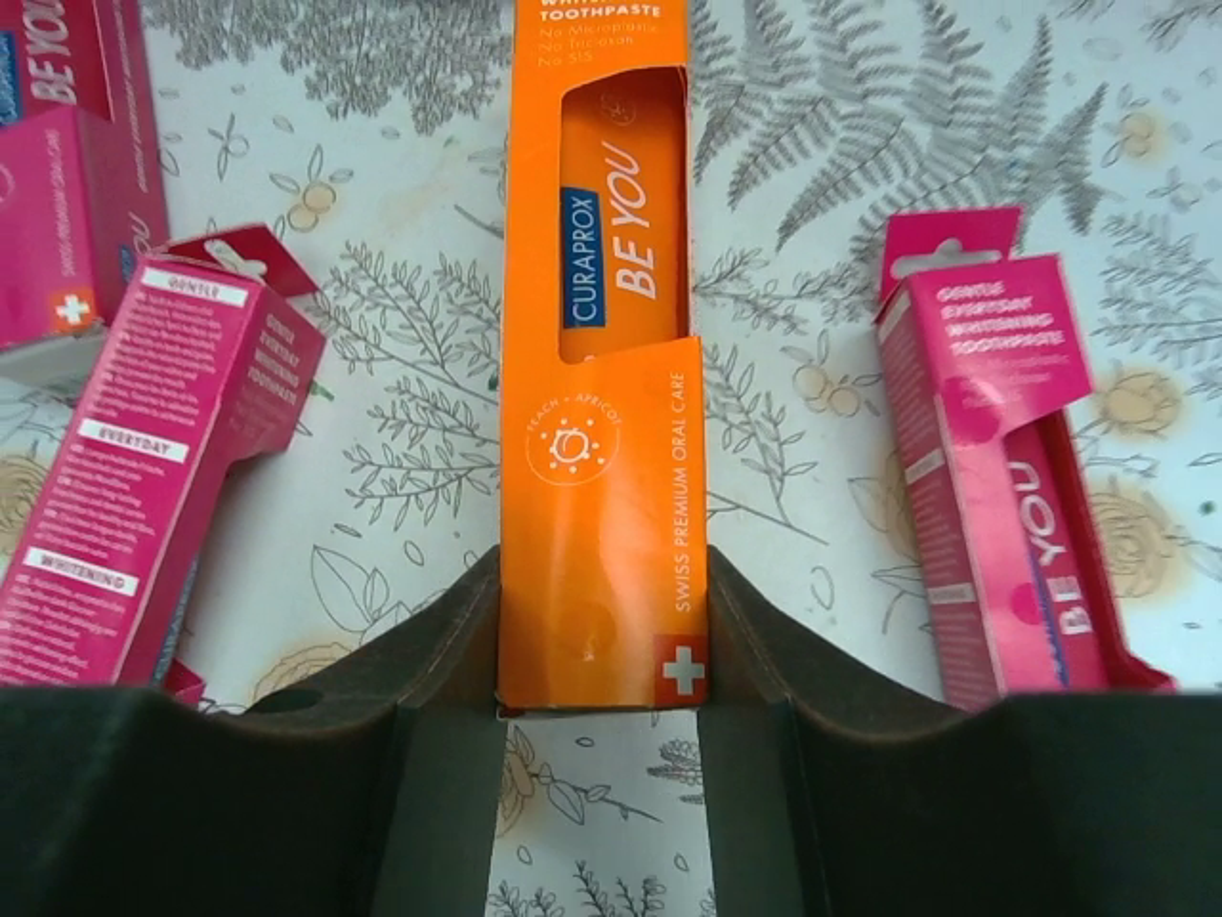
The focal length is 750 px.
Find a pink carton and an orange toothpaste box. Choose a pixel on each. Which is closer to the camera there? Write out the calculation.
Pink carton: pixel (197, 390), depth ≈ 16.6 cm
Orange toothpaste box: pixel (604, 581), depth ≈ 12.2 cm
Depths: 12.2 < 16.6
Closer: orange toothpaste box
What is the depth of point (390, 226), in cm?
21.4
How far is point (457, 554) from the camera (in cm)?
19.4
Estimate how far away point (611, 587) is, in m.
0.12
